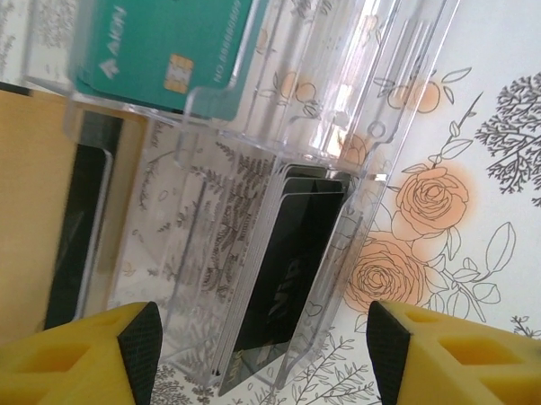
**The black card at pixel x=289, y=261 — left of the gripper or not?
(A) Yes (B) No**
B

**Lateral shift needed to align the end effector with the floral-print table covering at pixel x=469, y=198?
(A) left by 8.3 cm (B) right by 8.3 cm**
B

**Forward gap along the gripper's pointing direction between gripper tips and the black card at pixel x=289, y=261?
(A) 5.9 cm (B) 3.9 cm**
B

**If the hand keeps moving straight where it points, how far until the fingertips are level with the floral-print table covering at pixel x=469, y=198?
(A) 12.1 cm (B) 5.5 cm (C) 8.1 cm**
B

